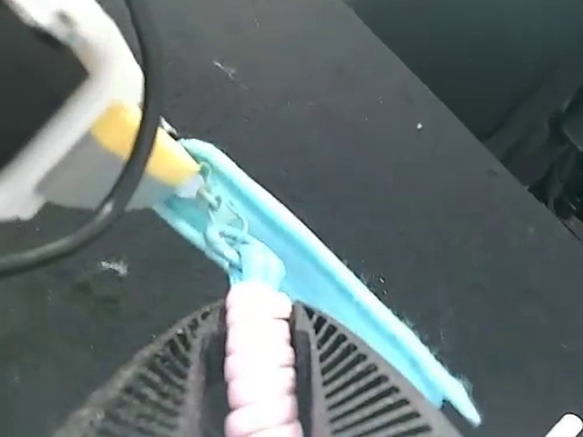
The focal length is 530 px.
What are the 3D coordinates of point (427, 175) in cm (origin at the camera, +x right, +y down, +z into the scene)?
(11.4, -3.6, 44.4)

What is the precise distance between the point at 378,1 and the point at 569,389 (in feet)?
1.912

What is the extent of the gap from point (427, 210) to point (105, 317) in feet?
0.837

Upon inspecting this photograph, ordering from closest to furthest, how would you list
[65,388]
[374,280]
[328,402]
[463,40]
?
[328,402], [65,388], [374,280], [463,40]

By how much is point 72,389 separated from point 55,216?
0.346ft

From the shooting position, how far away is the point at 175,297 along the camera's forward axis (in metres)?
0.316

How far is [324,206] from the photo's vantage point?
0.390 metres

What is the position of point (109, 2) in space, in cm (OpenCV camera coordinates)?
(-14.9, -17.6, 43.5)

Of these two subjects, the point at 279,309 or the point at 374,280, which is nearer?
the point at 279,309

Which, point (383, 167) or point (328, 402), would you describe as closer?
point (328, 402)

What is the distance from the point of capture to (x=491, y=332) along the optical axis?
37.7 cm

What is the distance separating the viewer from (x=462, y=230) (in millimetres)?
422

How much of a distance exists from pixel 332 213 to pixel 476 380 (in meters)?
0.150

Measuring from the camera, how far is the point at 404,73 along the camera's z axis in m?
0.511

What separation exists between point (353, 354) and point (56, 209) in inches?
10.48

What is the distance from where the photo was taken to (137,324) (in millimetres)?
300

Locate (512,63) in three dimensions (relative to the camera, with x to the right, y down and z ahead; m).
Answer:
(0.288, -0.202, 0.694)

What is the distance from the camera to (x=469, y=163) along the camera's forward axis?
469mm

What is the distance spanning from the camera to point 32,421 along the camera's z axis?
0.847 feet

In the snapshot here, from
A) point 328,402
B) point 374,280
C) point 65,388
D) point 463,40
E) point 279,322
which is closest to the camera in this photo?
point 328,402

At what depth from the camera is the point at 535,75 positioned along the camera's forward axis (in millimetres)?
683

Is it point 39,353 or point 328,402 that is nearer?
point 328,402

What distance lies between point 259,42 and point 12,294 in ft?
0.964
